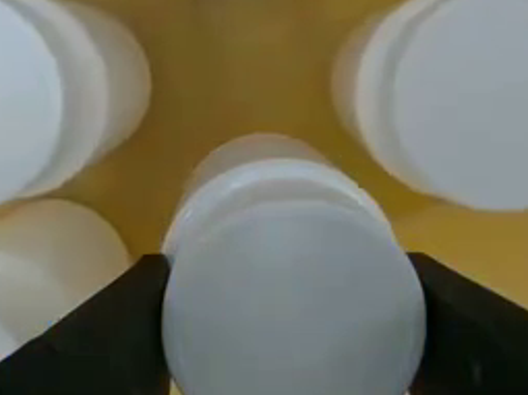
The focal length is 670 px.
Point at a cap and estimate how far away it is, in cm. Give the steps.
Location: (292, 317)
Opposite edges: (162, 326), (423, 326)
Size in pixels = 423 − 162 = 261 px
Physical size ≈ 3.5 cm
Depth = focal length × physical size / size in pixels = 670 × 3.5 / 261 = 9.0 cm
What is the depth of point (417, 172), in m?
0.107
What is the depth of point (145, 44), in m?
0.175
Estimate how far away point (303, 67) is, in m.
0.175
